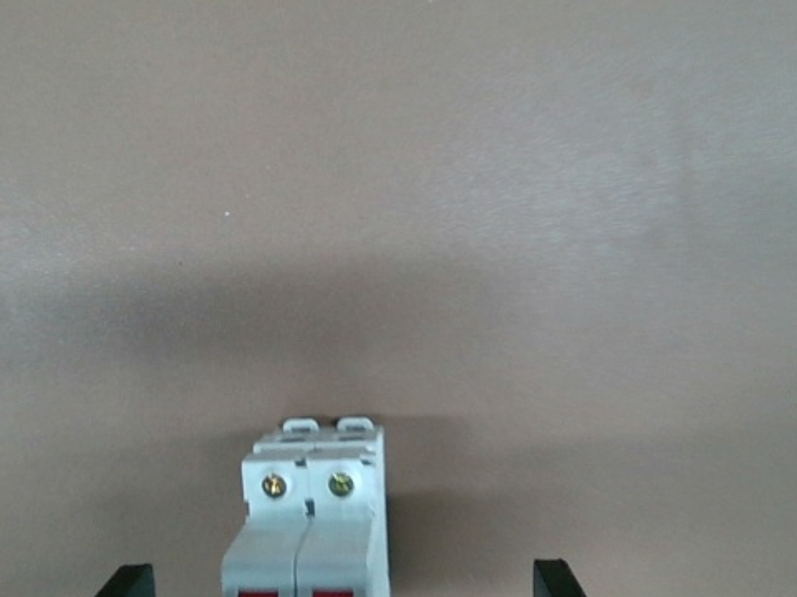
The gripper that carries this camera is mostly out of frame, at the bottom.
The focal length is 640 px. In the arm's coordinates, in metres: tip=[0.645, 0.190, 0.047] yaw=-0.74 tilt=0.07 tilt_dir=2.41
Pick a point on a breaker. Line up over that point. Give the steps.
Breaker: at (305, 596)
Spot straight below the gripper: (344, 572)
Error right in the image ≈ -0.008 m
Error up in the image ≈ 0.000 m
Image right, in the arm's axes = (cos(yaw), sin(yaw)) = (cos(-0.74), sin(-0.74)) = (0.738, -0.674)
Image up, in the arm's axes = (-sin(yaw), cos(yaw)) = (0.674, 0.738)
Move = error right * image right + error up * image up = -0.008 * (0.738, -0.674) + 0.000 * (0.674, 0.738) = (-0.006, 0.005) m
Target = tip + move = (0.645, 0.190) + (-0.006, 0.005) = (0.639, 0.195) m
Distance to move = sqrt((-0.006)^2 + 0.005^2) = 0.008 m
Lined up before moving (within 0.02 m)? 0.008 < 0.02, so yes
